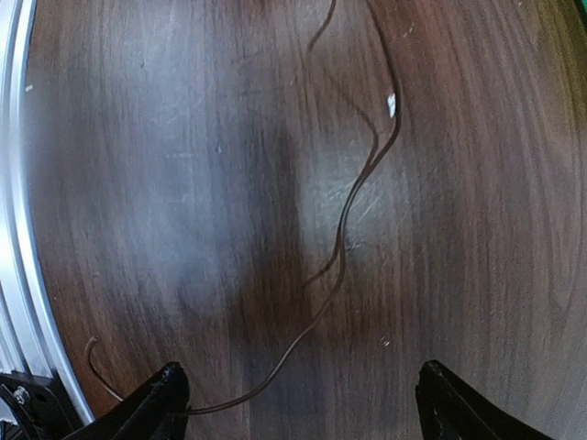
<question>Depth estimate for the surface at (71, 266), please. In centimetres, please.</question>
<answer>12.2 centimetres.</answer>
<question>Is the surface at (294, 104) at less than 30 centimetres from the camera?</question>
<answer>Yes.</answer>
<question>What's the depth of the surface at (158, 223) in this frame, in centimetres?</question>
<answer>12.0 centimetres.</answer>
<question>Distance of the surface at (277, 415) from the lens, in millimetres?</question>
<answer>129 millimetres.</answer>
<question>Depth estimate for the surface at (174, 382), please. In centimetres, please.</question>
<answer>8.5 centimetres.</answer>
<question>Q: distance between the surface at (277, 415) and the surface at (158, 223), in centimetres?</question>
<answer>10.5 centimetres.</answer>
